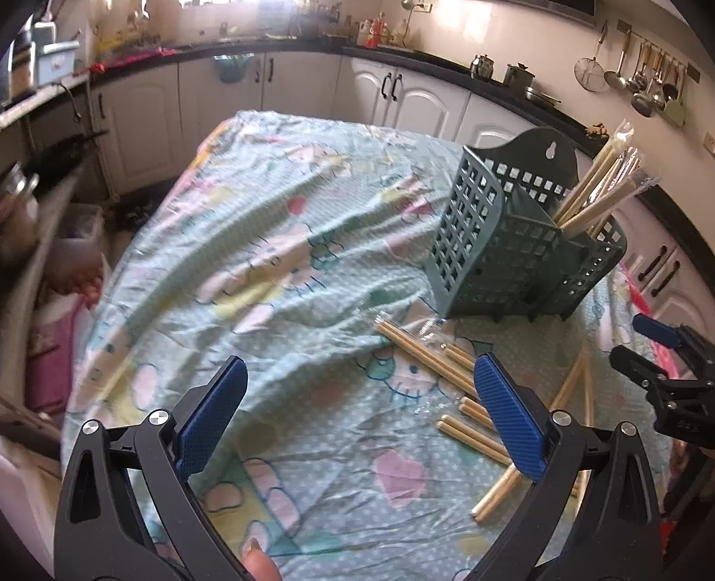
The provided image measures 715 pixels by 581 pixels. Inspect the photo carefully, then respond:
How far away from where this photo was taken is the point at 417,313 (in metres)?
0.218

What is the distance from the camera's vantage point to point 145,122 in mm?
806

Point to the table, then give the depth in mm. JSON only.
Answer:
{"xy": [276, 231], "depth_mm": 255}

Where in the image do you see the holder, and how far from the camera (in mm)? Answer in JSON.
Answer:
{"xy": [517, 250], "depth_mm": 170}

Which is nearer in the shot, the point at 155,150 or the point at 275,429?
the point at 275,429

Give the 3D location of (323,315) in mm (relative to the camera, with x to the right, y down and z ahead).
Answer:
(-25, 18, 204)

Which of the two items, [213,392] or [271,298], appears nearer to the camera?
[213,392]

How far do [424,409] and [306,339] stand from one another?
9.3 cm

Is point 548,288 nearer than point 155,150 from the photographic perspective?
Yes

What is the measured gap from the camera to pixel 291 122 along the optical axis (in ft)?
1.517

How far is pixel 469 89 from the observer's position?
0.694m

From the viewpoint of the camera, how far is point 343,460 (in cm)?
14.2

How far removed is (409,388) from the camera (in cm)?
18.0

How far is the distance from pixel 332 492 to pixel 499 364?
4.50 inches

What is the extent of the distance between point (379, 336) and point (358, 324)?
0.056 feet

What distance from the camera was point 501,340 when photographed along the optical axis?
0.218 meters

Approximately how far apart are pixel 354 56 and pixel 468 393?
1.471 m

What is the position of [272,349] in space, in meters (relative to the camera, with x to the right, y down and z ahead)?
(-0.057, 0.040, 0.180)

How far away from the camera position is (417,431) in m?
0.160
